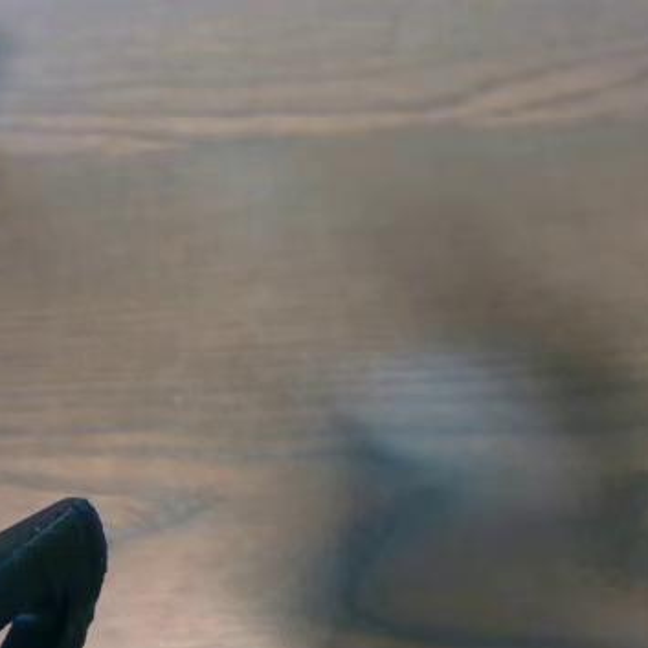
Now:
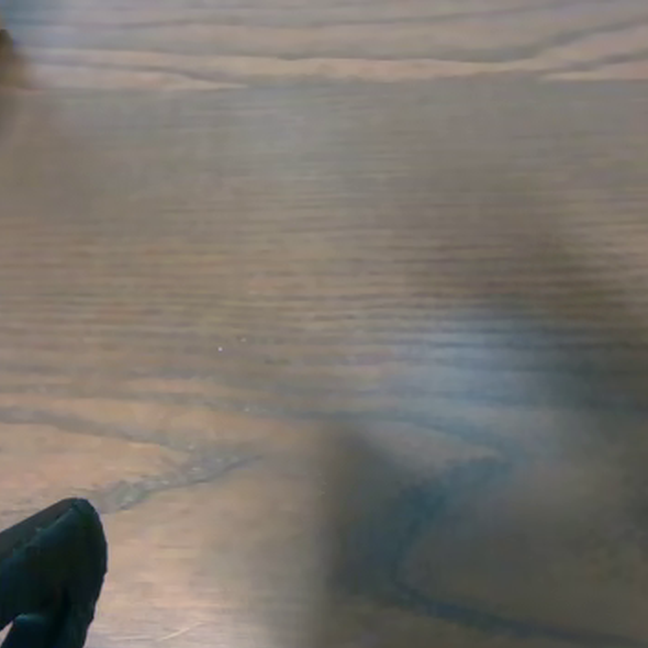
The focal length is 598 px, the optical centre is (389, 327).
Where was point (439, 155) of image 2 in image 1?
[375, 202]
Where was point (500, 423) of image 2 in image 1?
[440, 451]
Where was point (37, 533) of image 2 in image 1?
on the gripper
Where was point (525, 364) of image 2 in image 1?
[461, 395]
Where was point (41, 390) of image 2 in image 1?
[4, 451]
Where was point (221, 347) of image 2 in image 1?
[177, 398]
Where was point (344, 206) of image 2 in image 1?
[288, 256]
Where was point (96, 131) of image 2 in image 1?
[46, 195]
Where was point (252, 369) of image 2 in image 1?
[208, 417]
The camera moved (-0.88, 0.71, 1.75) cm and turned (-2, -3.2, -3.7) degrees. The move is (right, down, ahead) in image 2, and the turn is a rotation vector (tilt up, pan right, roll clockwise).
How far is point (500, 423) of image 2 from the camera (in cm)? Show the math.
Match in image 1: (440, 451)
Lens distortion: small
Without the rotation = (440, 451) rotated by (2, 3.2, 3.7) degrees = (466, 434)
Disparity in x = 466 - 500 = -34 px
Pixels from centre = 466 - 389 = 77 px
Depth = (focal length * move right - pixels from centre * move ahead) / disparity = (598 * (-0.88) - 77 * 1.75) / (-34) = (-526.24 - 134.75) / (-34) = -660.99 / (-34) = 19.4 cm
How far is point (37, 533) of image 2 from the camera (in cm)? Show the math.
Match in image 1: it moves with the camera, so can't triangulate
Estimated depth ~ 8.0 cm
